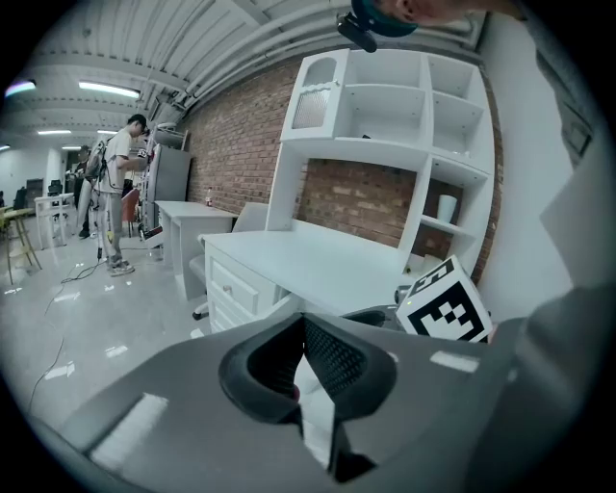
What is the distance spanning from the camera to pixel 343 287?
363mm

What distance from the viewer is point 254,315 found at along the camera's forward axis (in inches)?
16.58

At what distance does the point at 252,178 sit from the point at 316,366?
145.1 centimetres

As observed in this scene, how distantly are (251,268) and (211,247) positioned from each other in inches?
9.38

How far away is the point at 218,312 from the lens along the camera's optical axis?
1.823ft

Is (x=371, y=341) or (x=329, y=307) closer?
(x=371, y=341)

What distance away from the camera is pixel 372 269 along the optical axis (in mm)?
541

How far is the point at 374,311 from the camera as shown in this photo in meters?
0.188

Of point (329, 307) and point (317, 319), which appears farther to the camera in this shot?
point (329, 307)

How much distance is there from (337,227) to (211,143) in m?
2.077

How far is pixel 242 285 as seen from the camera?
42.4cm

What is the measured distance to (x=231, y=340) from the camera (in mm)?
64

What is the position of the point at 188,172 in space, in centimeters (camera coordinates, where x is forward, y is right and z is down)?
(183.6, -189.9, -115.6)

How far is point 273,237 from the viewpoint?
0.724 m

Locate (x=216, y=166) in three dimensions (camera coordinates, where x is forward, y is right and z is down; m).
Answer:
(1.533, -1.126, -0.983)

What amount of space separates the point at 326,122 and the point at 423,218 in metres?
0.585

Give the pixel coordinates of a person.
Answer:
[117, 191]

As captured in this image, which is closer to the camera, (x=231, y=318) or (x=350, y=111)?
(x=231, y=318)
